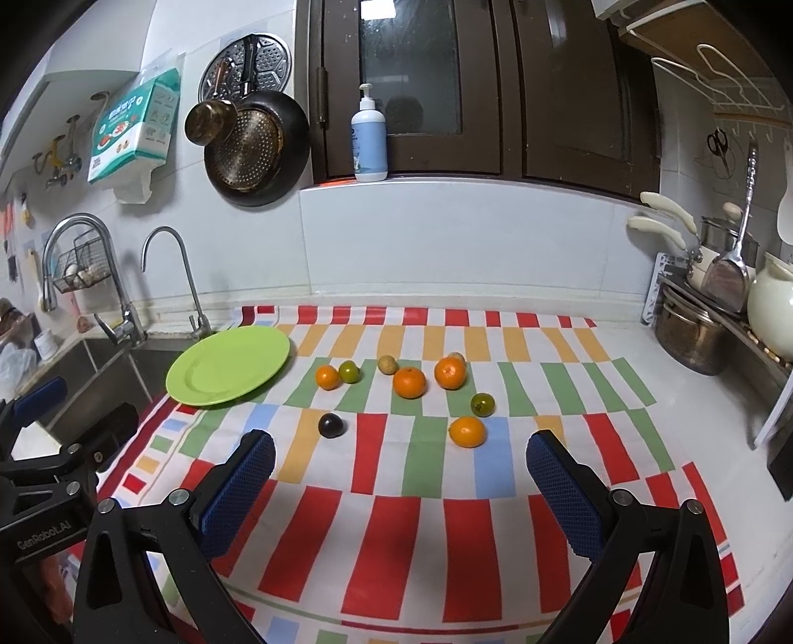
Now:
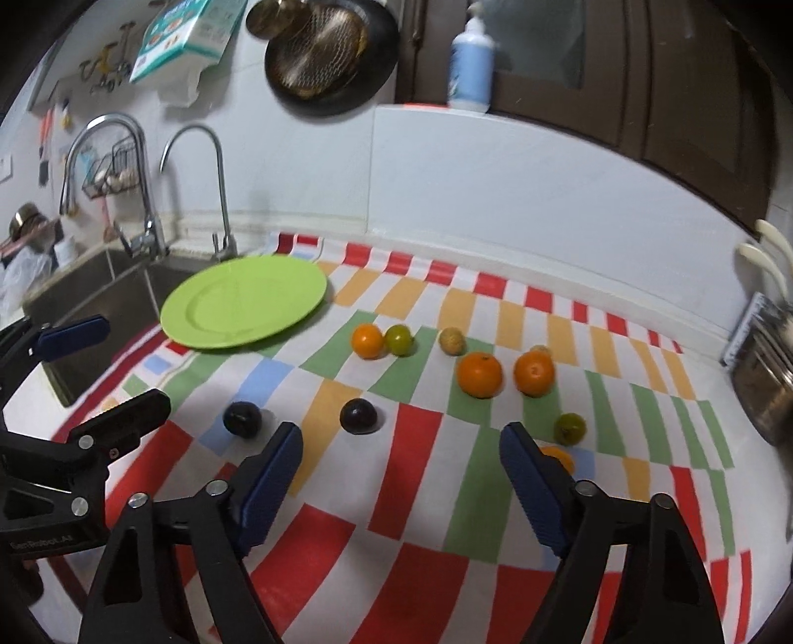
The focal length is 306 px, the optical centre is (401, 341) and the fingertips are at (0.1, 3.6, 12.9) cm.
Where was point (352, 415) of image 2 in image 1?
[326, 424]
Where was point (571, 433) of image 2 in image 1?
[481, 407]
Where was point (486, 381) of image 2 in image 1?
[414, 386]
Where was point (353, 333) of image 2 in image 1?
[316, 373]
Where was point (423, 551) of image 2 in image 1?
[389, 498]
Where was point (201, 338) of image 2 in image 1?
[203, 398]
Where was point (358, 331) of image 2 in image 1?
[319, 371]
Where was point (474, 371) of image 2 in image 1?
[404, 381]
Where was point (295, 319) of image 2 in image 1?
[271, 372]
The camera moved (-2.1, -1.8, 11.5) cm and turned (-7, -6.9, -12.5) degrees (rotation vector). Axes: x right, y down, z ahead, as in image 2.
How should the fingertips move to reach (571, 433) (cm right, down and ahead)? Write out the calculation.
In image 1: (481, 407)
Lens distortion: too large to triangulate
Estimated depth ≈ 21.0 cm
Right of the camera ≈ 13.6 cm
Down from the camera ≈ 7.4 cm
From the fingertips = (right, down, depth) − fingertips = (13.6, 7.4, 21.0) − (0.1, 3.6, 12.9) = (13.5, 3.8, 8.1) cm
Is that point where the fingertips would close? no
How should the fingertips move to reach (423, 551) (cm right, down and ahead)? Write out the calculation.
In image 1: (389, 498)
Lens distortion: too large to triangulate
Estimated depth ≈ 15.3 cm
Right of the camera ≈ 1.3 cm
Down from the camera ≈ 12.7 cm
From the fingertips = (right, down, depth) − fingertips = (1.3, 12.7, 15.3) − (0.1, 3.6, 12.9) = (1.2, 9.1, 2.4) cm
Is that point where the fingertips would close? no
